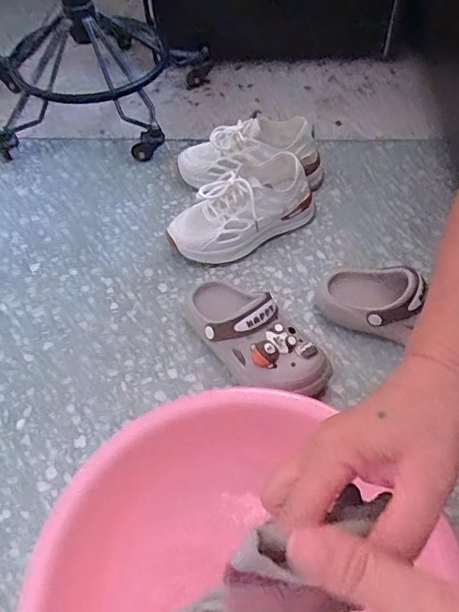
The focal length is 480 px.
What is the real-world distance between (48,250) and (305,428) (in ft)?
1.608

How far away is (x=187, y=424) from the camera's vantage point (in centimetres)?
46.3

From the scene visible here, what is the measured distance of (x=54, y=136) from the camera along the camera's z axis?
90.5 cm

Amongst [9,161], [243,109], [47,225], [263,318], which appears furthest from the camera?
[243,109]

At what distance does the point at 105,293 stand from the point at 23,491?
27.7 centimetres

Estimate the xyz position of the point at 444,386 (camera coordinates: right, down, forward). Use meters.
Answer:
(0.105, 0.039, 0.236)

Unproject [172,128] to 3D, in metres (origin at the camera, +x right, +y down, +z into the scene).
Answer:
(-0.110, -0.340, 0.925)

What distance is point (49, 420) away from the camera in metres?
0.570

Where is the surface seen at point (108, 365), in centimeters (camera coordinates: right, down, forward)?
(-15.4, 7.5, 61.6)

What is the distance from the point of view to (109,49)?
2.940 feet

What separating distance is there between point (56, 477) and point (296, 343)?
0.995 ft

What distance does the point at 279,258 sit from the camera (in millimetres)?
714

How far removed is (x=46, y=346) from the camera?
0.632 metres

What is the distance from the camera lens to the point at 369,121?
0.926 meters

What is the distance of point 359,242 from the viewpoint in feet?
2.383

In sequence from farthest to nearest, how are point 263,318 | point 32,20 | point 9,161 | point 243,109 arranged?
point 32,20
point 243,109
point 9,161
point 263,318

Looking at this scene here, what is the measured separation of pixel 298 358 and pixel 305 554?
0.374 m

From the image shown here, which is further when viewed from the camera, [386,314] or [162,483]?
[386,314]

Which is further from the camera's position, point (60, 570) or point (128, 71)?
point (128, 71)

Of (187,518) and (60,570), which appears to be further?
(187,518)

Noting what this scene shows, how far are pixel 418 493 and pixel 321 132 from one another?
31.22 inches

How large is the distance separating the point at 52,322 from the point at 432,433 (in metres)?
0.545

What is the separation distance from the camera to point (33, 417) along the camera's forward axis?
57.4cm
